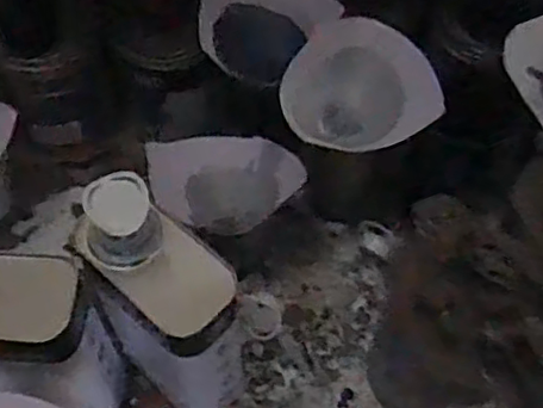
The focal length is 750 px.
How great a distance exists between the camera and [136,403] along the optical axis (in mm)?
610

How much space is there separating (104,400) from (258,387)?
125 mm

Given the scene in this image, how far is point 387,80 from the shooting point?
23.75 inches

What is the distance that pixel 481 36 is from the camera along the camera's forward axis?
68.4 centimetres

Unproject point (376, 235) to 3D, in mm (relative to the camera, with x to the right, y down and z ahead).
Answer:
(90, 27, 661)

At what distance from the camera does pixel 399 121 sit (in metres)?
0.588

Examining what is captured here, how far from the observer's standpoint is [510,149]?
1.920ft

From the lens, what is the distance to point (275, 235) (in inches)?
27.38

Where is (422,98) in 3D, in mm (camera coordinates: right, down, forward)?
(114, -81, 581)

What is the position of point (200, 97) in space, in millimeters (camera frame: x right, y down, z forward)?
(-65, -96, 675)

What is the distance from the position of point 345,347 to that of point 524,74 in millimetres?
270

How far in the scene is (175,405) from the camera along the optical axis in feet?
1.998

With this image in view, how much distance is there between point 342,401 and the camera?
0.620 meters

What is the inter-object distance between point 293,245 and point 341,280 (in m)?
0.055

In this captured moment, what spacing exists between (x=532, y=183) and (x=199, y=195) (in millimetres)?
262

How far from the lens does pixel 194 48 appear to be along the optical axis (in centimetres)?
64.0
